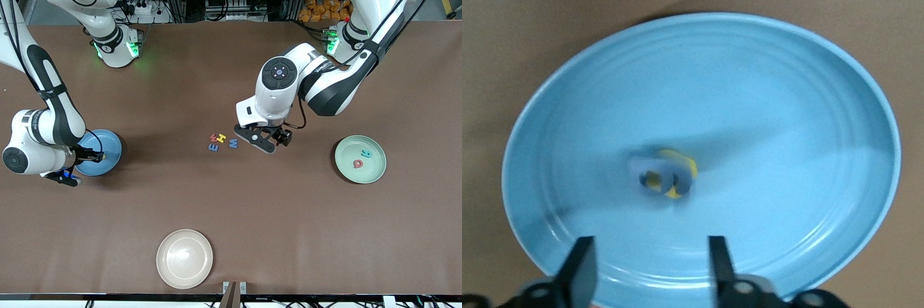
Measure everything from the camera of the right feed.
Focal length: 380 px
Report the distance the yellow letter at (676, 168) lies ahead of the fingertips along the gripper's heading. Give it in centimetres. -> 3.7 cm
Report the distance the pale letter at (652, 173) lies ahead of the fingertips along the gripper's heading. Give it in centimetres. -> 4.0 cm
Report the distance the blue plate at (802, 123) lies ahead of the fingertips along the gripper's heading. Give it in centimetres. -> 3.6 cm
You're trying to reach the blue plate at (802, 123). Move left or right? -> right
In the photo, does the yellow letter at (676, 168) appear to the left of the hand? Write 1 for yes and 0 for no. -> 0
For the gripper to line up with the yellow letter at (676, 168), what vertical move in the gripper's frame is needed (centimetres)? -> 2.8 cm up
